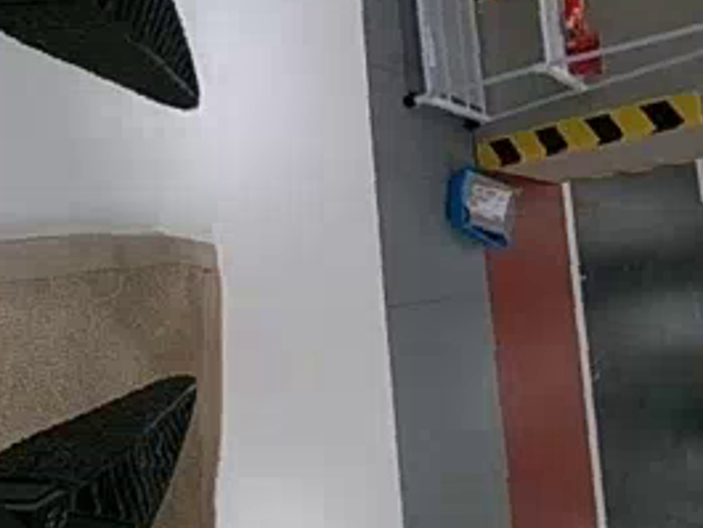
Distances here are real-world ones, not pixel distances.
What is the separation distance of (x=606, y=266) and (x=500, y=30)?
5.580 feet

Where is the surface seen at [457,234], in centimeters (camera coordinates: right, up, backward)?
(38.0, 10.4, -201.1)

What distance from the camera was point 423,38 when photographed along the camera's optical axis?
1.832 metres

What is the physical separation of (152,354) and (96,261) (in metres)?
0.053

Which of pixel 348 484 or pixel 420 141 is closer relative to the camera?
pixel 348 484

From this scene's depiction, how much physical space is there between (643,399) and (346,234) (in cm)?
364.8

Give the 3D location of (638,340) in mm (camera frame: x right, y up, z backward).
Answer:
(1821, -492, -3478)

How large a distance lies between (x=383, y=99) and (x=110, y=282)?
5.237ft

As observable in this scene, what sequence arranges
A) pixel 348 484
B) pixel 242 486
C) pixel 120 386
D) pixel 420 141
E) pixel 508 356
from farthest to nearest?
pixel 508 356
pixel 420 141
pixel 348 484
pixel 242 486
pixel 120 386

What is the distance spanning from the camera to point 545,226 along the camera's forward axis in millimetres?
2601

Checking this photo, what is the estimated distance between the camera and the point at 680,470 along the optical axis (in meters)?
3.878

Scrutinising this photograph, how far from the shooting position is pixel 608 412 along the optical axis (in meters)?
2.949

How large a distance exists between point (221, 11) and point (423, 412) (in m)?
1.562

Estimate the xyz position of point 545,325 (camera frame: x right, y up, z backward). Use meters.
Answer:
(0.863, -0.271, -2.484)

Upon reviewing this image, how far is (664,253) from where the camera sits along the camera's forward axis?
4.216 m

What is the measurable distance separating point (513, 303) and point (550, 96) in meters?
0.833

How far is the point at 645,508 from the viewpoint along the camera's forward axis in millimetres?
3248

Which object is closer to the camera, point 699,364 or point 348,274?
point 348,274

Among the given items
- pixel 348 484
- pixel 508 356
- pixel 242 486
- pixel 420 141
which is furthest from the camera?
pixel 508 356

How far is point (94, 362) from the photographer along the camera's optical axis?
0.279 metres

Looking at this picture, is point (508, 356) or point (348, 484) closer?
point (348, 484)

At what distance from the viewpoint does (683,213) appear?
484.0cm

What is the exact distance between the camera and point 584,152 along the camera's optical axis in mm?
1949
